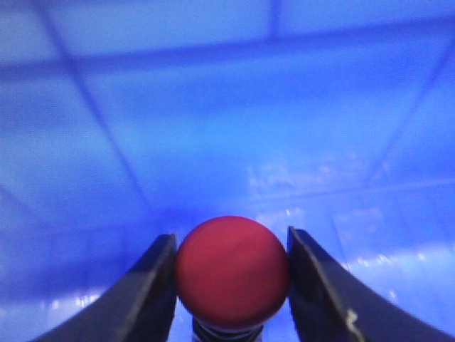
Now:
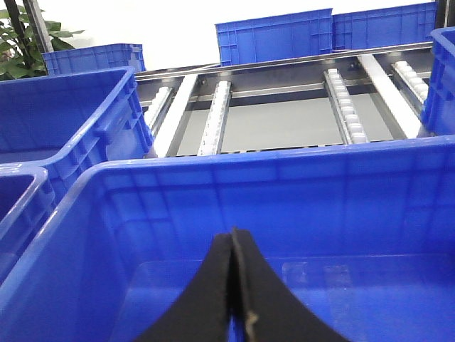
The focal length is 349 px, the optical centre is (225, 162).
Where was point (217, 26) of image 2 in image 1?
out of view
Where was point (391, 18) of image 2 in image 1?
out of view
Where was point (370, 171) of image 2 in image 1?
out of view
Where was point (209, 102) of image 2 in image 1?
out of view
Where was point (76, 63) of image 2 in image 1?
out of view
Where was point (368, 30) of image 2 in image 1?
out of view
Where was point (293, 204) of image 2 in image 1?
[298, 109]
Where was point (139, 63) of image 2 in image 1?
out of view
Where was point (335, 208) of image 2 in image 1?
[390, 111]
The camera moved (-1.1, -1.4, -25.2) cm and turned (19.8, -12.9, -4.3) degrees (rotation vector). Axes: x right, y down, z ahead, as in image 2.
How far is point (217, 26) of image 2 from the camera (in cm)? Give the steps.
Same point in image 1: out of view, so can't triangulate
Estimated depth: about 135.4 cm
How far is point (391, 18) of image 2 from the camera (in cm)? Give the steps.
Same point in image 1: out of view, so can't triangulate
Estimated depth: about 158.2 cm
